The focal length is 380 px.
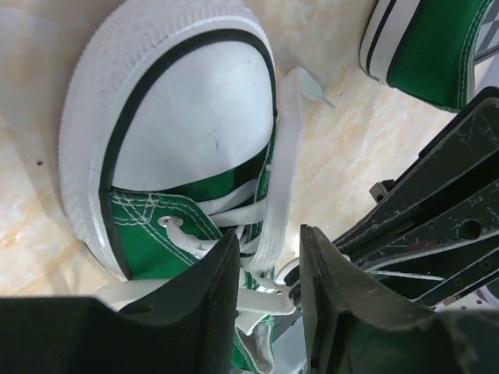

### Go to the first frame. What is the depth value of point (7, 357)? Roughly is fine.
About 32 mm.

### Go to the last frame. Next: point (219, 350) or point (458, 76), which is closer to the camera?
Point (219, 350), it seems.

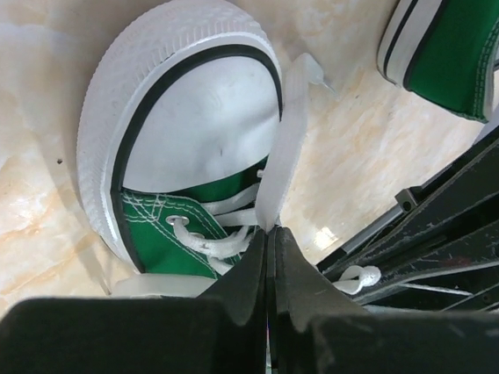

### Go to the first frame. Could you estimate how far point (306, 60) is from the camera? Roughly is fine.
219 mm or so.

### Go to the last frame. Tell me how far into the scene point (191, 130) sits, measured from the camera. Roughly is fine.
Point (191, 130) sits about 130 mm away.

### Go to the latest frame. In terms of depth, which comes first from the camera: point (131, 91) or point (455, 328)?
That would be point (455, 328).

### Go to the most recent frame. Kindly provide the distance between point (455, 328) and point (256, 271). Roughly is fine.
Close to 69 mm.

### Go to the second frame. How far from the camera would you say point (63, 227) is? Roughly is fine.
177 mm or so.

